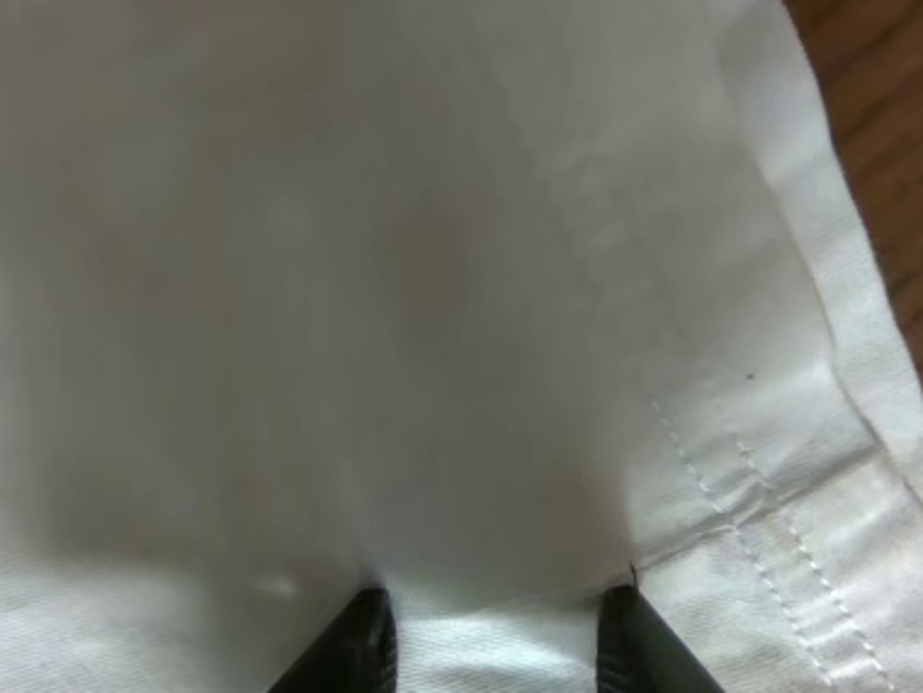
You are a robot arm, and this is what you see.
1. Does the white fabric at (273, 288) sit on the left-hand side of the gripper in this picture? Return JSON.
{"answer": true}
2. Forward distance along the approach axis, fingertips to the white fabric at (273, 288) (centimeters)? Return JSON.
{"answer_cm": 0.8}
